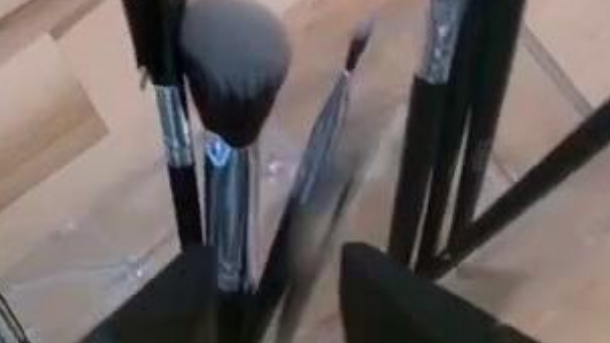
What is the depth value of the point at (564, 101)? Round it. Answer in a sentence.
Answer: From the lens, the point at (564, 101) is about 22cm away.
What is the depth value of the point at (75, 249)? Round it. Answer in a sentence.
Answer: From the lens, the point at (75, 249) is about 22cm away.
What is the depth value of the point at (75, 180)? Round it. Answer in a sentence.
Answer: From the lens, the point at (75, 180) is about 23cm away.
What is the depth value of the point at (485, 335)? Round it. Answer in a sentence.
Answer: From the lens, the point at (485, 335) is about 8cm away.
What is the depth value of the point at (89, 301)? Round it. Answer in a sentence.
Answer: From the lens, the point at (89, 301) is about 22cm away.
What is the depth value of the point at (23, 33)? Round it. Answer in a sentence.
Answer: From the lens, the point at (23, 33) is about 23cm away.
